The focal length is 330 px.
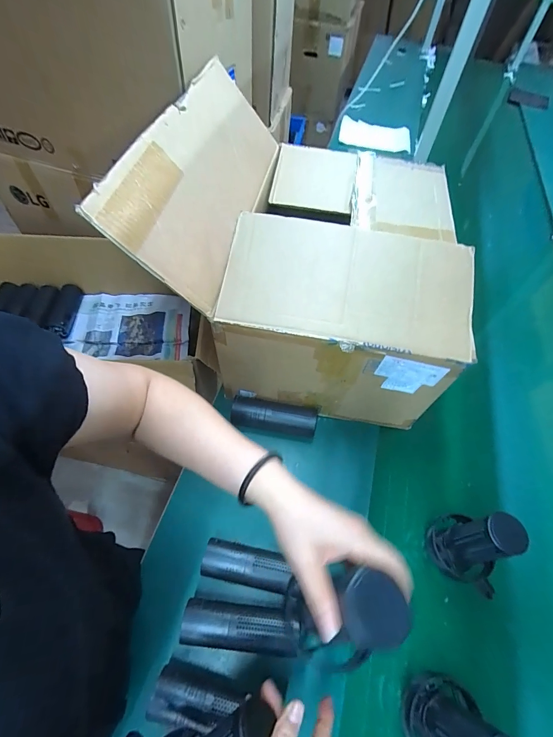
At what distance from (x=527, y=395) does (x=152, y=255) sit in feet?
6.08

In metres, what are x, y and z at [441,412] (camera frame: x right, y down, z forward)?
(0.338, 0.092, 0.647)

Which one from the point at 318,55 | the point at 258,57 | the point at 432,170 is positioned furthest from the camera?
the point at 318,55

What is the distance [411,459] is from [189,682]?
500 millimetres

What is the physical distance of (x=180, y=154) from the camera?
0.55 m

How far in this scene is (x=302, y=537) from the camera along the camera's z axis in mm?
272

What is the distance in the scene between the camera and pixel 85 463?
1253 millimetres

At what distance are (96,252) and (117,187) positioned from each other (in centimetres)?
54.8

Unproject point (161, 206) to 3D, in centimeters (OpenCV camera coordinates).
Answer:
(-15.9, -22.5, 47.8)

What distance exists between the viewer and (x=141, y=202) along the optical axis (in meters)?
0.45

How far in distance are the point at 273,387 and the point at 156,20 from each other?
2.397 feet

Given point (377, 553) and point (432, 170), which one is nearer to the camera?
point (377, 553)

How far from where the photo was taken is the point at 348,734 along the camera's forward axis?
41.9 centimetres

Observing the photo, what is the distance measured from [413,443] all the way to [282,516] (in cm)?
44.9

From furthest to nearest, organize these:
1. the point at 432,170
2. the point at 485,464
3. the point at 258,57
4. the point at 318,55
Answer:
1. the point at 318,55
2. the point at 258,57
3. the point at 432,170
4. the point at 485,464

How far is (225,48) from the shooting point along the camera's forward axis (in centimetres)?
76.3

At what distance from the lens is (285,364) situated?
1.773 feet

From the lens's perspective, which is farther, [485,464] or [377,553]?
[485,464]

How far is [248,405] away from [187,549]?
10.45 inches

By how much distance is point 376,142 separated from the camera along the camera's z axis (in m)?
1.41

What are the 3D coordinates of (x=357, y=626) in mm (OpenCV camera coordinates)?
(64, 203, 240)

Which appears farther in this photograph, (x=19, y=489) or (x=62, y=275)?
(x=62, y=275)

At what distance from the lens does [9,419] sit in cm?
19.0
